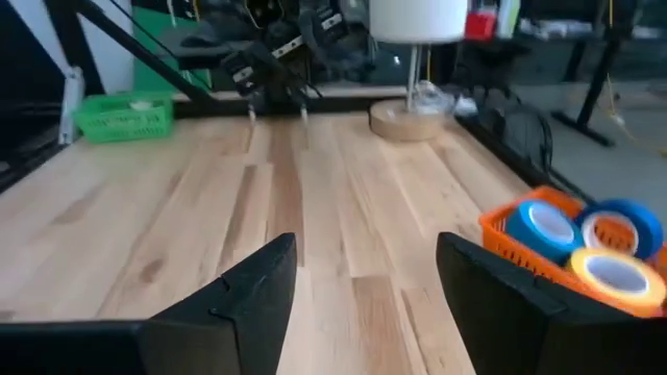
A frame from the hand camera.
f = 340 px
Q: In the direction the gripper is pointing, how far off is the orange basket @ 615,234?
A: 0.169 metres.
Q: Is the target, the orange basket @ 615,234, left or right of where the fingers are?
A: Right.
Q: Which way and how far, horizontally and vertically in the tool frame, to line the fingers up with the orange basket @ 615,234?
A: Right: 0.233 metres / down: 0.088 metres.
